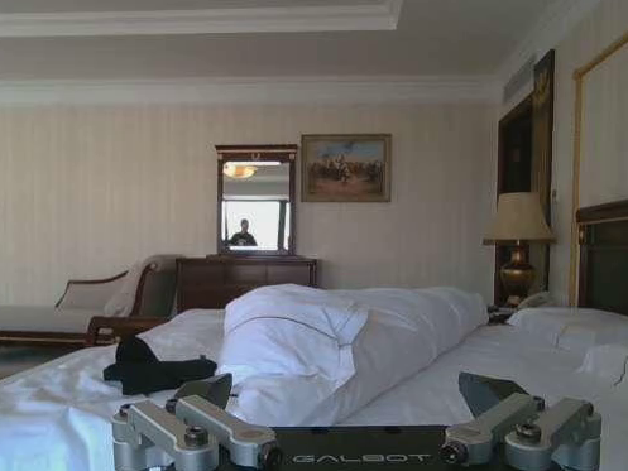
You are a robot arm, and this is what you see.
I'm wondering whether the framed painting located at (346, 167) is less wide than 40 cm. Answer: No
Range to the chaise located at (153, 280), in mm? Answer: 4000 mm
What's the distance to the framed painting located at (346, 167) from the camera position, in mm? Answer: 4476 mm
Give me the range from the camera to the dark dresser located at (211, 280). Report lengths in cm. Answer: 410.2 cm
